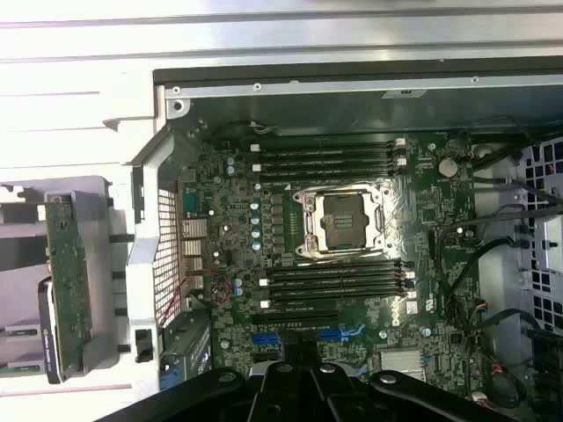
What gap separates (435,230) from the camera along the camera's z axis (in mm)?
366

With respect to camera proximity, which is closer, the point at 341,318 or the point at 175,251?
the point at 175,251

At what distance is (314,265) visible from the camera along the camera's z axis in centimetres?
36.0

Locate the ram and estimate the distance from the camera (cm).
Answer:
(66,263), 31.4 cm

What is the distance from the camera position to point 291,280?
360 mm

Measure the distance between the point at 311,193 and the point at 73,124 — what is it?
27.2 cm

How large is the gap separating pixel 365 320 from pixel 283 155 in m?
0.19

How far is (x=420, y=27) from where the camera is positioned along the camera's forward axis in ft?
1.26

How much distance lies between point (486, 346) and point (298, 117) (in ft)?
1.02

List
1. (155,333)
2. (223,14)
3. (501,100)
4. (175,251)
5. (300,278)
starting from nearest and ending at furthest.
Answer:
1. (155,333)
2. (501,100)
3. (175,251)
4. (300,278)
5. (223,14)

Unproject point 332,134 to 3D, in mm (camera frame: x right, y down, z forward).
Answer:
(53, -85, 362)

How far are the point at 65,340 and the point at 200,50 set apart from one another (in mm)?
320

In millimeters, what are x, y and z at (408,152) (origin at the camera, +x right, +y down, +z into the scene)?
(136, -67, 367)

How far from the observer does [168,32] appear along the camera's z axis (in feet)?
1.25

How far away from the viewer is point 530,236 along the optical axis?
361 millimetres

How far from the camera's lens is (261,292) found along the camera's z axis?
357 mm

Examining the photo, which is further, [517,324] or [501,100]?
[517,324]

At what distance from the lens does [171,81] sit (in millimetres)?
212
